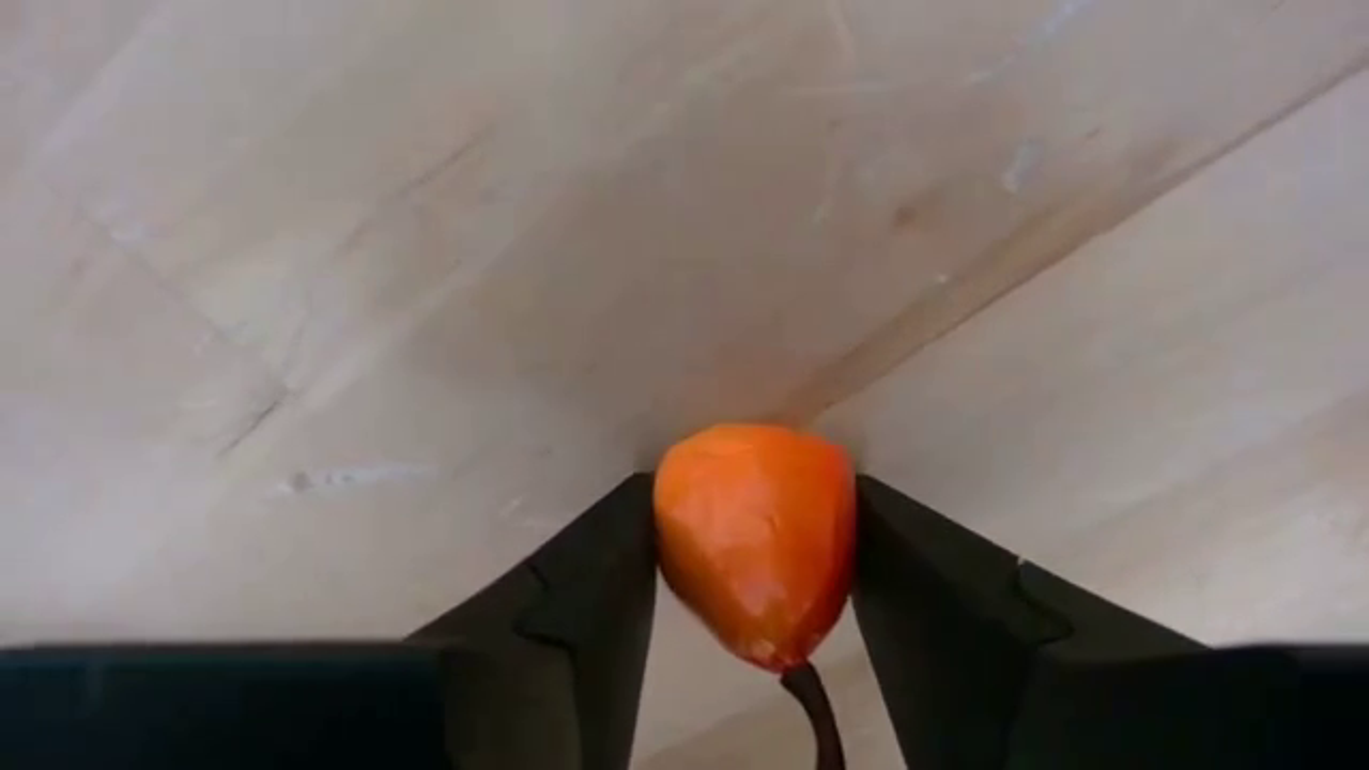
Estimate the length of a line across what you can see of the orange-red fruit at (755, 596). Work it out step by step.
Physical span ≈ 2.2 cm
Edges: (677, 596), (848, 596)
Span in pixels = 848 - 677 = 171 px
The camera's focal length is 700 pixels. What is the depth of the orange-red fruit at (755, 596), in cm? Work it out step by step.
Distance from the camera = focal length · physical span / span in pixels = 700 · 2.2 / 171 = 9.0 cm
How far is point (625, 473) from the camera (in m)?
0.109
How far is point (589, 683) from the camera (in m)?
0.065
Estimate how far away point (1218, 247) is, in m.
0.095
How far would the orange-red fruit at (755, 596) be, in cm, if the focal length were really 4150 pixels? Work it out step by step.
Distance from the camera = focal length · physical span / span in pixels = 4150 · 2.2 / 171 = 53.4 cm
